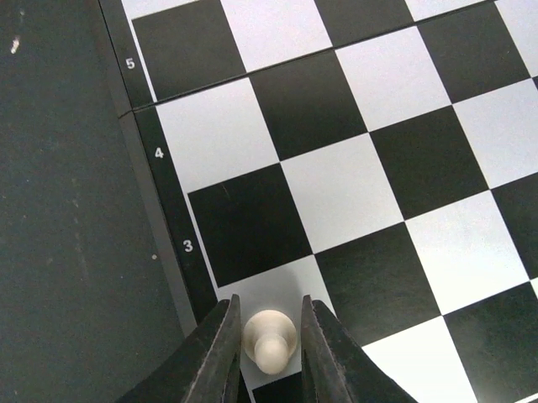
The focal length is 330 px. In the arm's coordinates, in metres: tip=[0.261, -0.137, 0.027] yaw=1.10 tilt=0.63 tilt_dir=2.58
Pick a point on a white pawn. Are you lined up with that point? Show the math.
White pawn: pixel (270, 333)
Going straight down, the gripper lands at: (273, 317)
Error right in the image ≈ -0.002 m
Error up in the image ≈ -0.003 m
Image right, in the arm's axes = (cos(yaw), sin(yaw)) = (cos(1.10), sin(1.10)) = (0.454, 0.891)
Image up, in the arm's axes = (-sin(yaw), cos(yaw)) = (-0.891, 0.454)
Move = error right · image right + error up · image up = -0.002 · (0.454, 0.891) + (-0.003) · (-0.891, 0.454) = (0.002, -0.003) m
New position = tip + move = (0.261, -0.137) + (0.002, -0.003) = (0.263, -0.140) m
Distance to move = √(0.002² + (-0.003)²) = 0.004 m
Lined up (within 0.02 m)? 0.004 < 0.02, so yes
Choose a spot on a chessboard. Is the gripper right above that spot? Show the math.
Chessboard: pixel (340, 147)
Going straight down, the gripper lands at: (273, 317)
Error right in the image ≈ 0.022 m
Error up in the image ≈ 0.052 m
Image right, in the arm's axes = (cos(yaw), sin(yaw)) = (cos(1.10), sin(1.10)) = (0.454, 0.891)
Image up, in the arm's axes = (-sin(yaw), cos(yaw)) = (-0.891, 0.454)
Move = error right · image right + error up · image up = 0.022 · (0.454, 0.891) + 0.052 · (-0.891, 0.454) = (-0.036, 0.043) m
New position = tip + move = (0.261, -0.137) + (-0.036, 0.043) = (0.225, -0.094) m
Distance to move = √((-0.036)² + 0.043²) = 0.056 m
Lined up (within 0.02 m)? 0.056 ≥ 0.02, so no
